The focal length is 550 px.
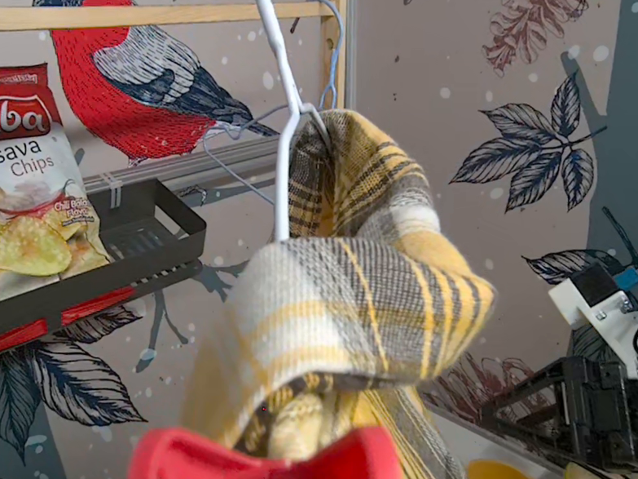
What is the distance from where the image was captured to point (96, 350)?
0.765m

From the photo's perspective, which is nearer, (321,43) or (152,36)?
(152,36)

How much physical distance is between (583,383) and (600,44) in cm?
48.5

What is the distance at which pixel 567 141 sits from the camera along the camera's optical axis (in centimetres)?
77.6

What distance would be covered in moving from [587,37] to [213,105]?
503 millimetres

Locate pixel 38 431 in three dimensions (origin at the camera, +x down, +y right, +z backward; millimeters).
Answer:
(248, -389, -709)

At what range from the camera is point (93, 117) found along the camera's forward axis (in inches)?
27.42

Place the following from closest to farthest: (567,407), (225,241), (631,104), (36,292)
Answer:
1. (567,407)
2. (36,292)
3. (631,104)
4. (225,241)

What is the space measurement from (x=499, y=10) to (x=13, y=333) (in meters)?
0.712

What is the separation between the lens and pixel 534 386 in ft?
1.334

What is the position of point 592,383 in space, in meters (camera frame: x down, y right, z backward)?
(0.094, 0.186, -0.393)

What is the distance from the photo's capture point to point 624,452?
376 millimetres

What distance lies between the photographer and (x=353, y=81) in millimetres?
978

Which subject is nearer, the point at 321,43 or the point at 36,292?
the point at 36,292

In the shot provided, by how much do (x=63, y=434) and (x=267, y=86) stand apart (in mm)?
589

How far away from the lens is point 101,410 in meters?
0.781

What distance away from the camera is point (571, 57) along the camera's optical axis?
29.46 inches

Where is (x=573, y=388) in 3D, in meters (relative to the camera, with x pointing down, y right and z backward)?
(0.097, 0.172, -0.389)

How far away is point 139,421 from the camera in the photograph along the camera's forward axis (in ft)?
2.735

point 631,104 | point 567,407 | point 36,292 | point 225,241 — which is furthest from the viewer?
point 225,241

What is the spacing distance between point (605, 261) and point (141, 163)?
64.9 centimetres

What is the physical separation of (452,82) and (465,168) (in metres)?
0.122

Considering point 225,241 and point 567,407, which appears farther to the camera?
point 225,241
